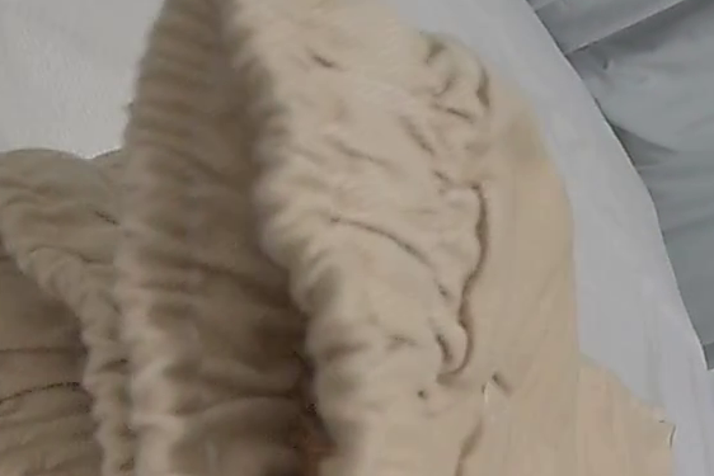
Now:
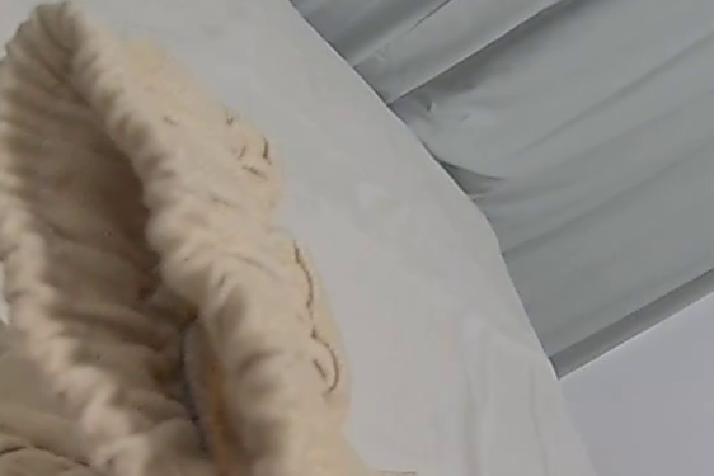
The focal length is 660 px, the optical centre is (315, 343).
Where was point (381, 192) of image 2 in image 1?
[570, 130]
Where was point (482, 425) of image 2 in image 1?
[662, 386]
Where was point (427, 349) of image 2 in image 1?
[619, 293]
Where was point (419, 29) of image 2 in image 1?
out of view
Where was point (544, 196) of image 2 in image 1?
[712, 176]
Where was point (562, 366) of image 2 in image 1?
[711, 358]
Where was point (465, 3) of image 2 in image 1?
out of view
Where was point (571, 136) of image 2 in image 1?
out of view
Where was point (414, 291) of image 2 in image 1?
[605, 233]
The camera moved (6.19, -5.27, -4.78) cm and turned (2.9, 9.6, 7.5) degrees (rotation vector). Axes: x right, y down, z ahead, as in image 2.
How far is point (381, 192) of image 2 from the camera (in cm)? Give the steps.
In image 1: (570, 130)
Lens distortion: too large to triangulate
Depth ≈ 87.2 cm
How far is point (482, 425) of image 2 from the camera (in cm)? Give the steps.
In image 1: (662, 386)
Lens distortion: too large to triangulate
Depth ≈ 69.8 cm
